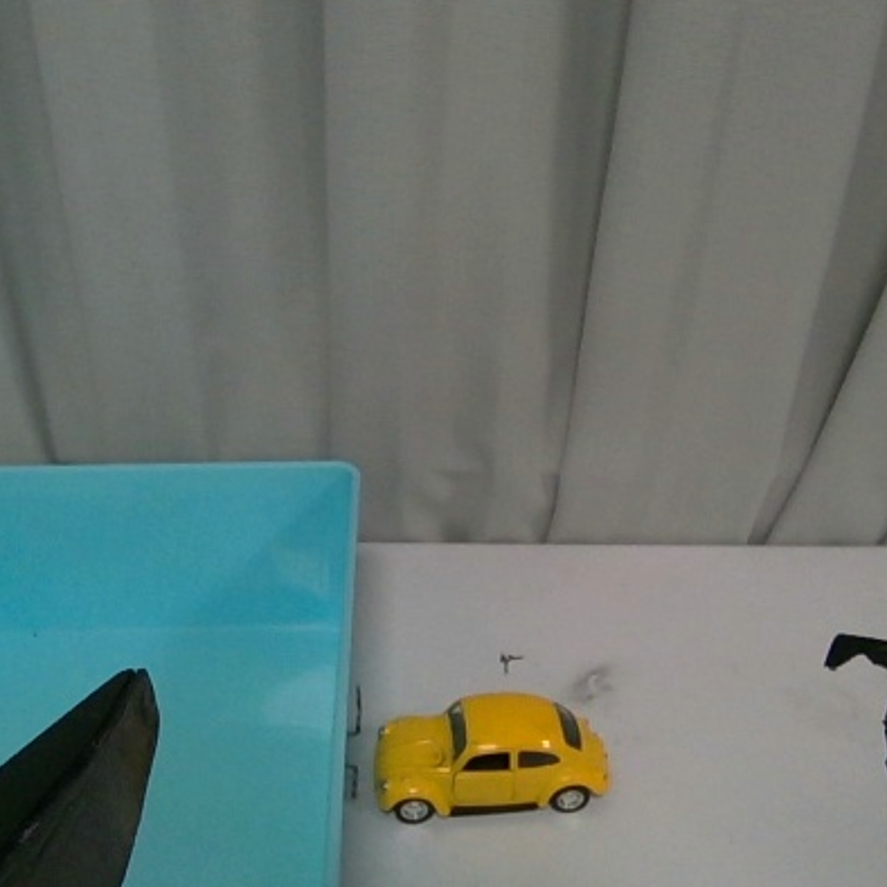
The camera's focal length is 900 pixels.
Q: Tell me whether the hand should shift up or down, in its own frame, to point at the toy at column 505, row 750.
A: down
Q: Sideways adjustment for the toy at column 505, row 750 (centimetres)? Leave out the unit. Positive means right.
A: +2.7
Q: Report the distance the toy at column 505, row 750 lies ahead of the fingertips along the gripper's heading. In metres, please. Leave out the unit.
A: 0.200
